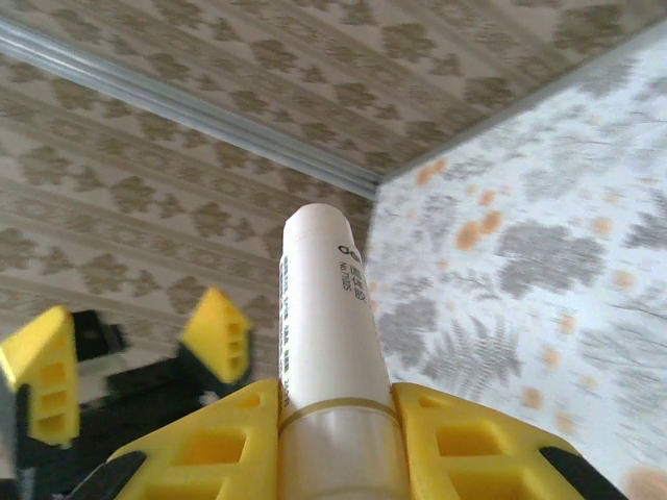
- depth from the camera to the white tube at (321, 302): 9 cm.
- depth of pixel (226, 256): 75 cm.
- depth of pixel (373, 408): 7 cm.
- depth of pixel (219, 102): 74 cm.
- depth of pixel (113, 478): 6 cm.
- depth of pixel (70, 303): 63 cm.
